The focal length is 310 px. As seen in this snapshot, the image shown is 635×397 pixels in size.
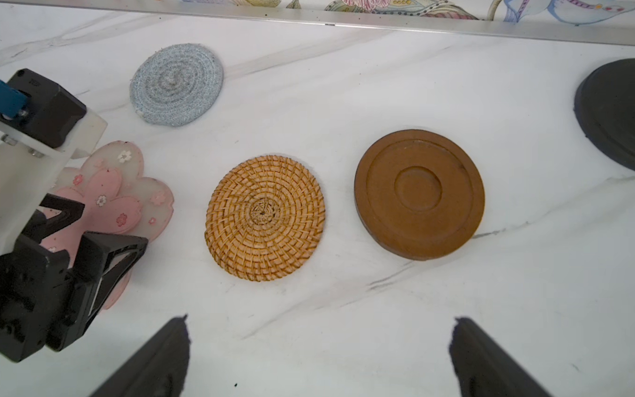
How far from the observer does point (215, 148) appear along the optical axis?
31.6 centimetres

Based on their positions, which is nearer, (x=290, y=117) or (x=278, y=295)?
(x=278, y=295)

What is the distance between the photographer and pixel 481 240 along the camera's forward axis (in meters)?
0.262

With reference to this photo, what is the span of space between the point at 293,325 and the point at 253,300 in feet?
0.123

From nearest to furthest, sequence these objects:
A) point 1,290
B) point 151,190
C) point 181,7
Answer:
point 1,290 → point 151,190 → point 181,7

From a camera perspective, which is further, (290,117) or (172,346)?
(290,117)

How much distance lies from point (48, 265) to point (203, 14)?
1.127ft

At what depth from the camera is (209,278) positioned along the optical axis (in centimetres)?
27.3

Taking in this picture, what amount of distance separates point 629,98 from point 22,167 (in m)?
0.463

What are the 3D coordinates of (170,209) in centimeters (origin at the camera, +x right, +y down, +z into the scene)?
(-13.7, 0.8, 29.5)

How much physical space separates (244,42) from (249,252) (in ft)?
0.772

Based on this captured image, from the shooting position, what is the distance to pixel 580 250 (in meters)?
0.252

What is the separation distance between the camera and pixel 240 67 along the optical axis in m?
0.348

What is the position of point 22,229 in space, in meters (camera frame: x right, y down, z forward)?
(-0.179, 0.017, 0.194)

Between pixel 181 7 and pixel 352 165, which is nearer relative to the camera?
pixel 352 165

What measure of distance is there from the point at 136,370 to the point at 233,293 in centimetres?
19.4

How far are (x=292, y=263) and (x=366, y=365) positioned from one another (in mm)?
88

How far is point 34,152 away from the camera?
0.180 metres

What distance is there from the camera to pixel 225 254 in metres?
0.273

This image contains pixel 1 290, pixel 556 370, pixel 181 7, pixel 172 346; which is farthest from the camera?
pixel 181 7

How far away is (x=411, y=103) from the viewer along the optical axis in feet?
1.024

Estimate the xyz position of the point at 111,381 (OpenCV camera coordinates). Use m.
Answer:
(-0.045, 0.037, 0.074)

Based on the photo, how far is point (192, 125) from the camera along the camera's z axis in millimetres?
328
